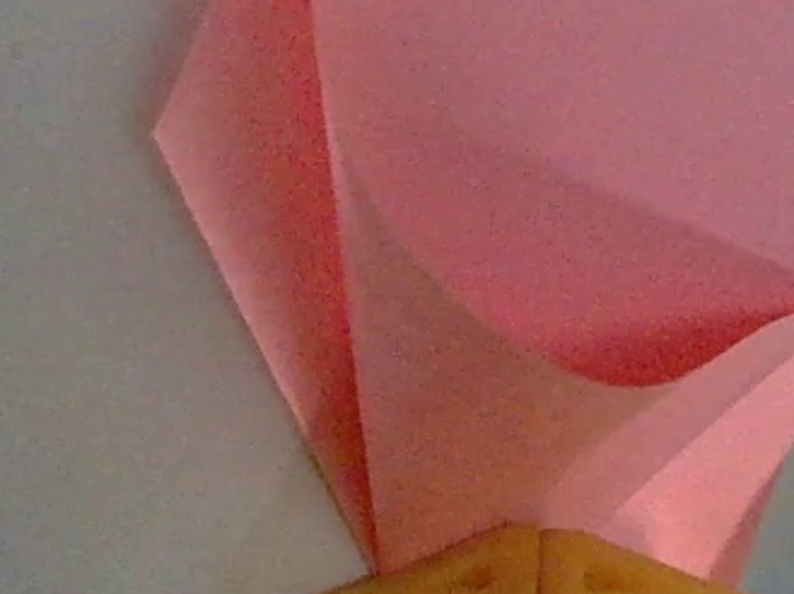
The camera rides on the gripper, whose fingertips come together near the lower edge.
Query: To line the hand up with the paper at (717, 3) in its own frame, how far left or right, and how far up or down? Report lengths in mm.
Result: Right 17 mm / up 52 mm.
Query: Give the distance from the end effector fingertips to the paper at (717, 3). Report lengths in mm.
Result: 57 mm.
